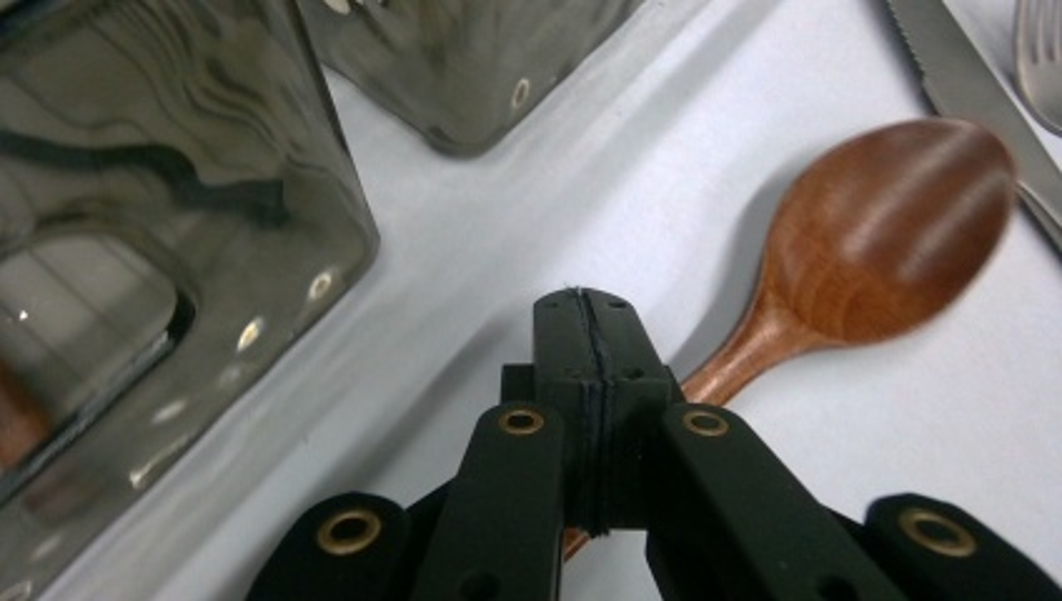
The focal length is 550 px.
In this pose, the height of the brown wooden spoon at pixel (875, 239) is 2cm.
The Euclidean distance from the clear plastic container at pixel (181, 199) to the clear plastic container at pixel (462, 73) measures 6cm.
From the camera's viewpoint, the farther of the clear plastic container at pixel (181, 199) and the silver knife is the silver knife.
